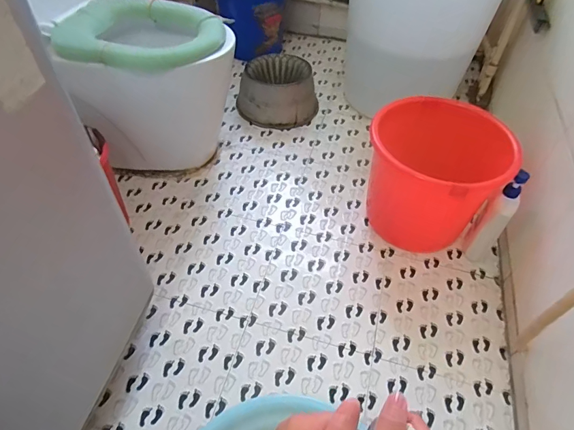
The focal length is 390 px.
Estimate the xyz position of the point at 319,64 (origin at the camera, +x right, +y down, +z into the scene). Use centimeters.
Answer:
(14.1, -66.7, 170.8)

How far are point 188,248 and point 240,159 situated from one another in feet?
1.303

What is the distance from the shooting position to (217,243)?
109.4 centimetres

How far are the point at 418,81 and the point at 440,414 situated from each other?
1118mm

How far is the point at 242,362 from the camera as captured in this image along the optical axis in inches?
34.44

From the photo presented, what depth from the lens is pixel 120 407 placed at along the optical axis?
0.804 meters

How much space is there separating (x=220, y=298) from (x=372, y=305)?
38.7cm

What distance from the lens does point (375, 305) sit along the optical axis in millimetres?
977

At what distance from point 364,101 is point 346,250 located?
70.9cm

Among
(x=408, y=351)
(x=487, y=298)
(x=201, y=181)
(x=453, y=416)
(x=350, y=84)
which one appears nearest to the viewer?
(x=453, y=416)

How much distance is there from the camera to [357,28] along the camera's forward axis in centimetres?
137.0

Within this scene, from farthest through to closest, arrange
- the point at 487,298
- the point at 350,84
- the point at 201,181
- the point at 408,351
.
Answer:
the point at 350,84
the point at 201,181
the point at 487,298
the point at 408,351

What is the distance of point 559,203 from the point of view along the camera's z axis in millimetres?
847

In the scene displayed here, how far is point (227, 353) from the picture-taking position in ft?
2.916

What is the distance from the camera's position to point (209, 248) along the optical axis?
1.079 meters

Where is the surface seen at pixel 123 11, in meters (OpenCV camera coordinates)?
(-0.453, -0.565, 1.070)

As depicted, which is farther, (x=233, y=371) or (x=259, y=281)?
(x=259, y=281)

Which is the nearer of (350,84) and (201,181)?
(201,181)

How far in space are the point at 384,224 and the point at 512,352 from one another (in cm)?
43.5

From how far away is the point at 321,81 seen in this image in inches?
64.58

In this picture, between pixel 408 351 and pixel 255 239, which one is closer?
pixel 408 351

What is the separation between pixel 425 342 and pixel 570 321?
12.01 inches

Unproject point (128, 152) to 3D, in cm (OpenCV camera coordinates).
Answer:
(-49.9, -19.6, 121.4)
